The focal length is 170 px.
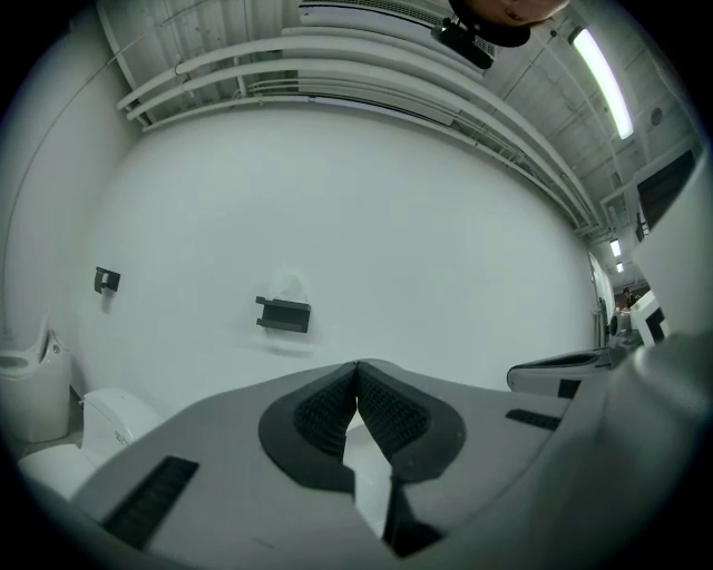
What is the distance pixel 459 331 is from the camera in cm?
65.2

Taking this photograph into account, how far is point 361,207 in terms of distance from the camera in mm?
726

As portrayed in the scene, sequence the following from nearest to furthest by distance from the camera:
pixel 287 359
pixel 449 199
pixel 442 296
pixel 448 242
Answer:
1. pixel 287 359
2. pixel 442 296
3. pixel 448 242
4. pixel 449 199

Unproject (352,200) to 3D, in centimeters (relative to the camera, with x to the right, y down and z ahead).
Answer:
(-0.7, -37.2, 72.8)

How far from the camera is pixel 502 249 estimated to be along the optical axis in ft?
2.730

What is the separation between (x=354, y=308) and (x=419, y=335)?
0.916 ft

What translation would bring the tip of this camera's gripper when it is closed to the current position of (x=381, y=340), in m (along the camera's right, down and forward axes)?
(0.093, 0.163, 0.485)

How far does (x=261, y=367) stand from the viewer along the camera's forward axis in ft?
1.662

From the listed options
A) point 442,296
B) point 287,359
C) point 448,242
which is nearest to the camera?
point 287,359

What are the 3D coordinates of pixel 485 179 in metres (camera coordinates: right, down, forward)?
(1.037, -0.808, 1.007)

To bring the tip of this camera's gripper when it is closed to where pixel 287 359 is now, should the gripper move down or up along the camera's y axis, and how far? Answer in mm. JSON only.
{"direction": "down", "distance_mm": 216}

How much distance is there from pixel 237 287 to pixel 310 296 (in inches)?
11.12

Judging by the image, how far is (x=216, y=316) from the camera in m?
0.520

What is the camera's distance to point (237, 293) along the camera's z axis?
555 millimetres

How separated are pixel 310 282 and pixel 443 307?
0.562 meters

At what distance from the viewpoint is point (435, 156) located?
0.949 m

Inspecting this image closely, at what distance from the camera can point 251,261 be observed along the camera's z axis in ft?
1.940

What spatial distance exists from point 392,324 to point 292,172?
850 mm

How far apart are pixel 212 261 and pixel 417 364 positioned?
919mm

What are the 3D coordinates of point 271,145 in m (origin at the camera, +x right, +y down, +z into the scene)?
(-0.481, -0.796, 0.759)

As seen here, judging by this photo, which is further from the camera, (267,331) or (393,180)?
(393,180)

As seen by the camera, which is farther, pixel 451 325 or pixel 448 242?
pixel 448 242

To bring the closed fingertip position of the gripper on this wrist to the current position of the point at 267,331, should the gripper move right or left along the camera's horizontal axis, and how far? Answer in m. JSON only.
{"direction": "left", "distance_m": 0.312}

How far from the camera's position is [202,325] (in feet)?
1.640

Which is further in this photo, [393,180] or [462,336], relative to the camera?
[393,180]

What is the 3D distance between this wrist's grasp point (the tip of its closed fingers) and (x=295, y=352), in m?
0.516

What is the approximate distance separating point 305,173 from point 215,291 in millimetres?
677
